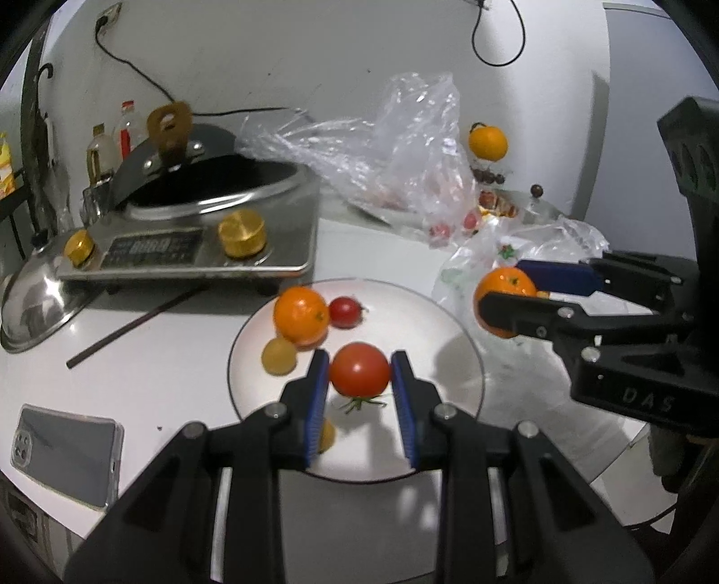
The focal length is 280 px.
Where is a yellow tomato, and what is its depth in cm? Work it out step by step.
Pixel: (279, 356)
Edges: (260, 356), (297, 356)
Apparent span = 297 − 260 = 37 px
Real span ≈ 2.6 cm
Depth = focal length × real span ÷ apparent span = 280 × 2.6 ÷ 37 = 19.7 cm
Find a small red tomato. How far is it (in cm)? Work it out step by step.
Pixel: (345, 311)
Edges: (347, 296), (347, 329)
Apparent span = 329 − 296 = 33 px
Real span ≈ 2.8 cm
Depth = focal length × real span ÷ apparent span = 280 × 2.8 ÷ 33 = 23.8 cm
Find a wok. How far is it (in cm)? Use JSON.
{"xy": [217, 179], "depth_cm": 29.8}
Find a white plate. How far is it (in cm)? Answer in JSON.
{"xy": [367, 448], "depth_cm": 14.8}
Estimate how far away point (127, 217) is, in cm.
24.3
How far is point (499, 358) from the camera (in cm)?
21.5
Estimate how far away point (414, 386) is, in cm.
9.4
